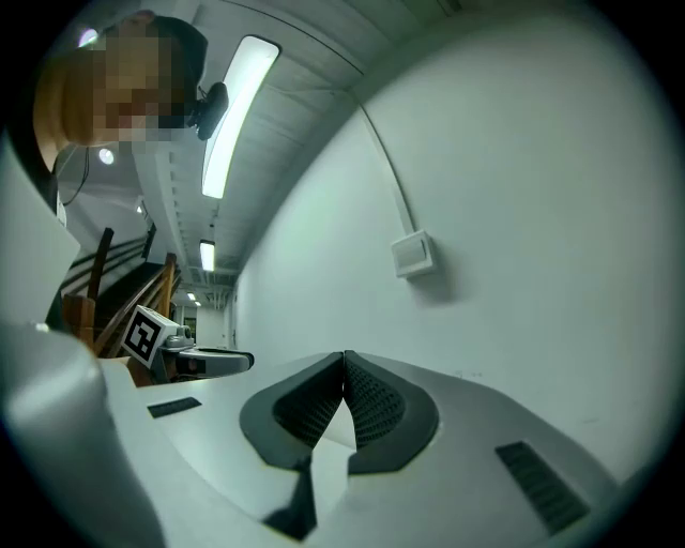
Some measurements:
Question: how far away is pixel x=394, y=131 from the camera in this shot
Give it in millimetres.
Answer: about 438mm

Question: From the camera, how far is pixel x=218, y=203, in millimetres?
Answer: about 1564mm

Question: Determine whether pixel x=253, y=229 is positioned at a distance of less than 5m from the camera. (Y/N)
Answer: Y

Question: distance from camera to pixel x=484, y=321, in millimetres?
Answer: about 242mm

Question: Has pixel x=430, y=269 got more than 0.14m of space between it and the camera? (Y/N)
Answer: Y

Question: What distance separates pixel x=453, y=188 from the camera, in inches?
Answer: about 12in

